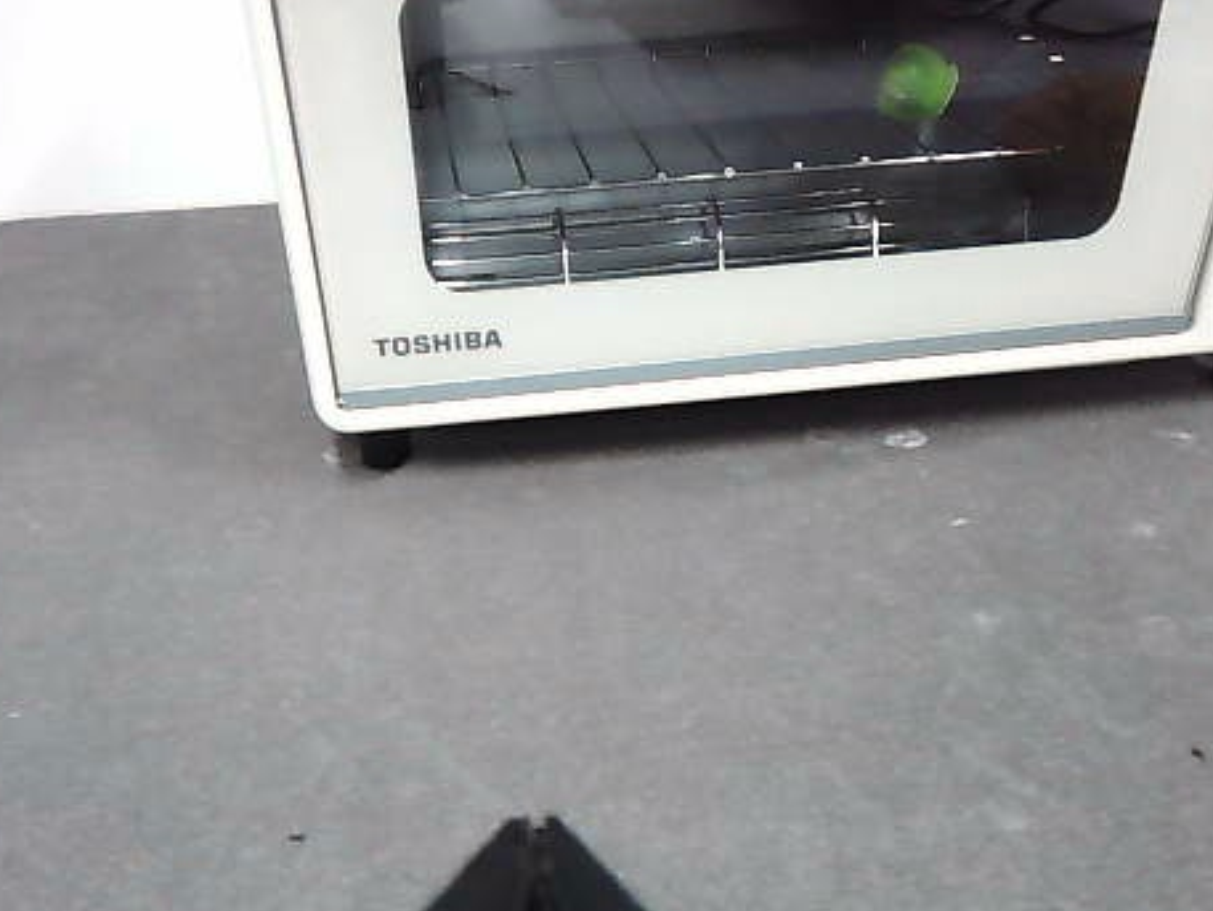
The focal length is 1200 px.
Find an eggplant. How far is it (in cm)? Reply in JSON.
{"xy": [914, 81], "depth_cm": 36.5}
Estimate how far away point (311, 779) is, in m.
0.304
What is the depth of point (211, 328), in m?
0.560
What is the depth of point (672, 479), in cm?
41.8
